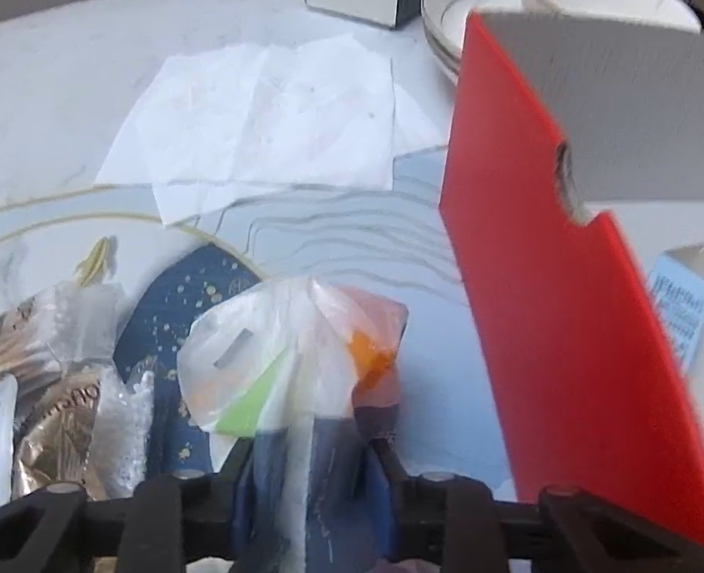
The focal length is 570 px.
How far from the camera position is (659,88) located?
23.3 cm

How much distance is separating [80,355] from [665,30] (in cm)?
27.6

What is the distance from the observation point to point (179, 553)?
0.216 ft

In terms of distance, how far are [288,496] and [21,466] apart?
85 millimetres

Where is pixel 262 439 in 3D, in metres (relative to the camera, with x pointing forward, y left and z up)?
(0.116, 0.018, -0.032)

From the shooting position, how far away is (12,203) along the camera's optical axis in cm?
29.2

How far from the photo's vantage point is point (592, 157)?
0.26m

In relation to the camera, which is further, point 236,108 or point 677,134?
point 236,108

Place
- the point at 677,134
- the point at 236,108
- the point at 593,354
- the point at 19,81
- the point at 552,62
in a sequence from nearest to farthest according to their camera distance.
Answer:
the point at 593,354
the point at 552,62
the point at 677,134
the point at 236,108
the point at 19,81

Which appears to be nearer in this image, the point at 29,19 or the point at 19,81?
the point at 19,81

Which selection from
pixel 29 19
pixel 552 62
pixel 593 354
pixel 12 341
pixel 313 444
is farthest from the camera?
pixel 29 19

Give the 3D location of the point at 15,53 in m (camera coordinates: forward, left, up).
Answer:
(0.415, 0.291, 0.211)

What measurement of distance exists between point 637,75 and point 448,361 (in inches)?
6.17

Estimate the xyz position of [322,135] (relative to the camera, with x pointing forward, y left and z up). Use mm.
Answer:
(317, 16, 85)

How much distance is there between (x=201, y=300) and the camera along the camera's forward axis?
249 mm

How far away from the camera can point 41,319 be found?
201 millimetres

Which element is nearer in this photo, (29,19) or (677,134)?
(677,134)

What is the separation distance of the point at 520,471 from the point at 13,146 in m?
0.35

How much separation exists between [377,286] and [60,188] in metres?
0.19

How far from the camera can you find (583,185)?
278mm

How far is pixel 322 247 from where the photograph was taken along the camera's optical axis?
26.8cm

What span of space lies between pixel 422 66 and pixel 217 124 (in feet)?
0.48

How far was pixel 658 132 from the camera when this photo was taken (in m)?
0.25
